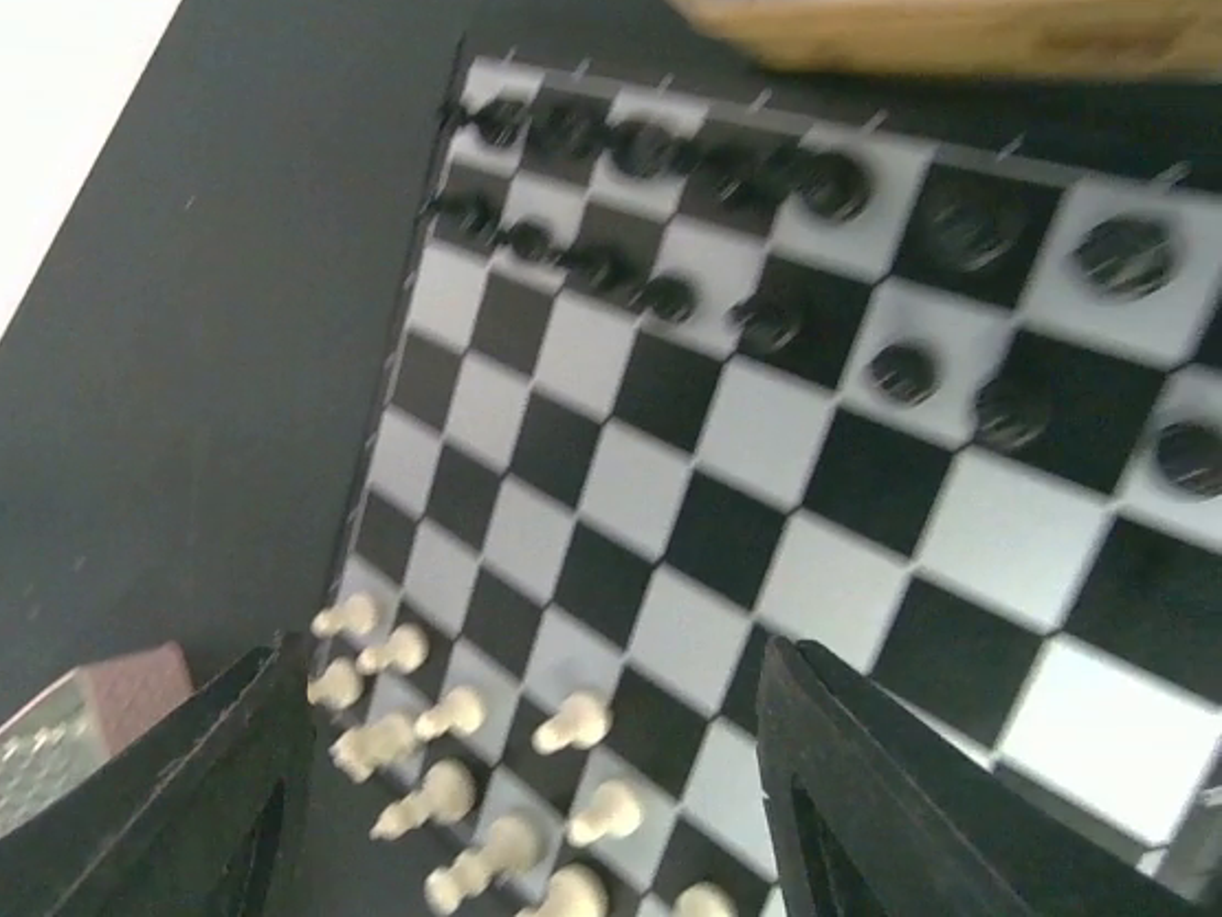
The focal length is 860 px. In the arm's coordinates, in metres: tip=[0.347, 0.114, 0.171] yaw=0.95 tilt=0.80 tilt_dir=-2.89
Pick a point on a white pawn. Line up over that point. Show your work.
White pawn: at (442, 801)
Where the gripper would land: (903, 539)
Error right in the image ≈ -0.148 m
Error up in the image ≈ -0.102 m
Image right, in the arm's axes = (cos(yaw), sin(yaw)) = (cos(0.95), sin(0.95)) = (0.582, 0.813)
Image up, in the arm's axes = (-sin(yaw), cos(yaw)) = (-0.813, 0.582)
Move = error right * image right + error up * image up = -0.148 * (0.582, 0.813) + (-0.102) * (-0.813, 0.582) = (-0.003, -0.180) m
New position = tip + move = (0.347, 0.114) + (-0.003, -0.180) = (0.344, -0.066) m
Distance to move = sqrt((-0.003)^2 + (-0.180)^2) = 0.180 m
Lined up before the move (within 0.02 m)? 0.180 >= 0.02, so no
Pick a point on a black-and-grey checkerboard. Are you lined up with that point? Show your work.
Black-and-grey checkerboard: at (614, 498)
Where the gripper would land: (903, 539)
Error right in the image ≈ -0.084 m
Error up in the image ≈ 0.005 m
Image right, in the arm's axes = (cos(yaw), sin(yaw)) = (cos(0.95), sin(0.95)) = (0.582, 0.813)
Image up, in the arm's axes = (-sin(yaw), cos(yaw)) = (-0.813, 0.582)
Move = error right * image right + error up * image up = -0.084 * (0.582, 0.813) + 0.005 * (-0.813, 0.582) = (-0.053, -0.065) m
New position = tip + move = (0.347, 0.114) + (-0.053, -0.065) = (0.294, 0.049) m
Distance to move = sqrt((-0.053)^2 + (-0.065)^2) = 0.084 m
Lined up (within 0.02 m)? 0.084 >= 0.02, so no
